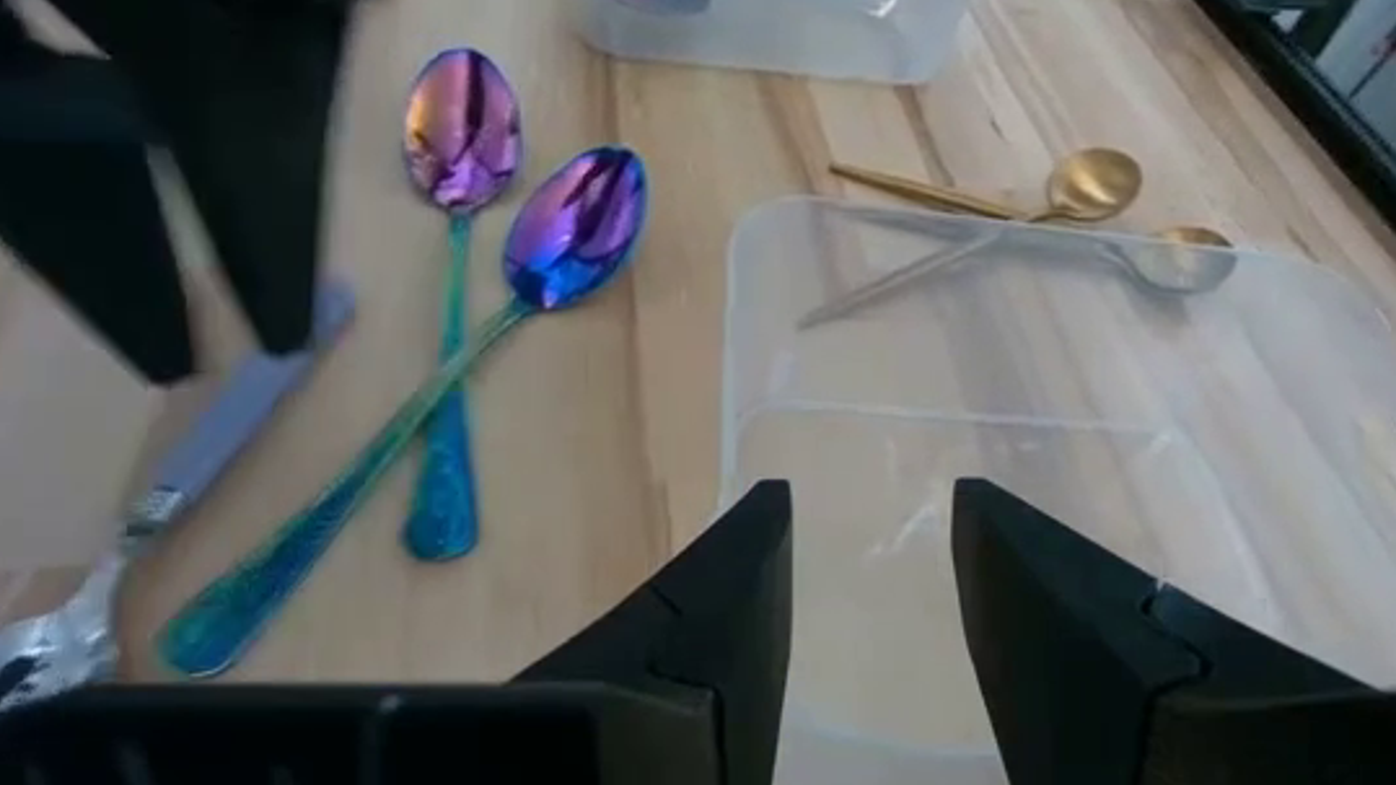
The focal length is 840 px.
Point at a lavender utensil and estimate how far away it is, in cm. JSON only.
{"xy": [578, 226], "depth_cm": 28.5}
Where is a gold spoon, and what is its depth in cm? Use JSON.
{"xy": [1096, 180], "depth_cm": 37.3}
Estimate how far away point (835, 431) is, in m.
0.28
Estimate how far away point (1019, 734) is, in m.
0.09
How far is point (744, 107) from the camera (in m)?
0.39
